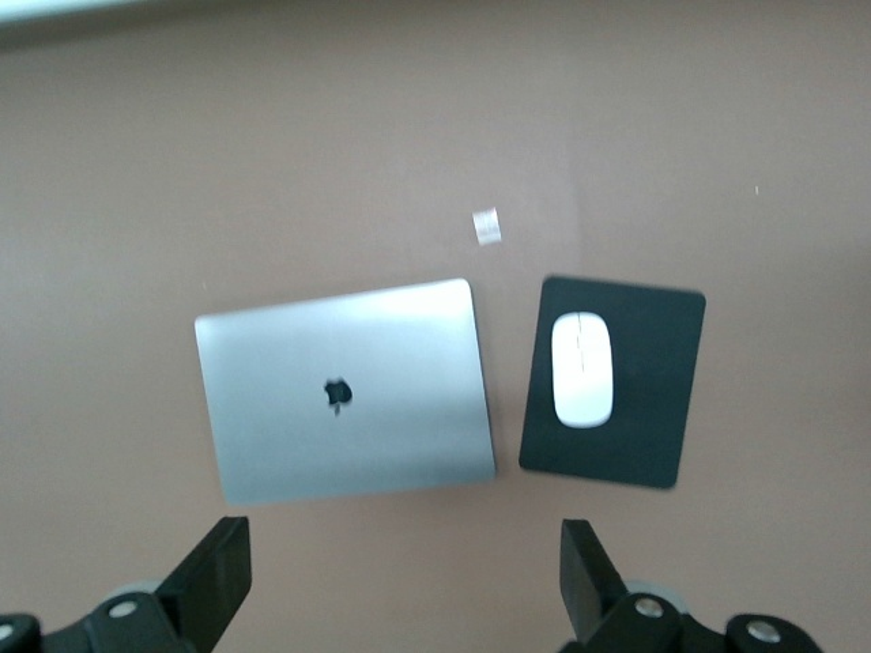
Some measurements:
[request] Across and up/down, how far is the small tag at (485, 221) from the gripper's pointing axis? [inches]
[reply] right by 2.2 in; up by 5.6 in
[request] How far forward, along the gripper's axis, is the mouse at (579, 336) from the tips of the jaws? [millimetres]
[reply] 372 mm
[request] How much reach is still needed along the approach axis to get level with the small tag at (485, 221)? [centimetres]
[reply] 38.7 cm
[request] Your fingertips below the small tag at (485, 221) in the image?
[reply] yes
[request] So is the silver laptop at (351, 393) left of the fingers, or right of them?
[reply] left
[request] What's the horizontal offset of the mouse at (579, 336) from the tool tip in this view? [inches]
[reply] right by 5.9 in
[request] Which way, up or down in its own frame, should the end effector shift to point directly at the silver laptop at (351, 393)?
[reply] down
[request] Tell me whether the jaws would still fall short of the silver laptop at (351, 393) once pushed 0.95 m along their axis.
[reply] no
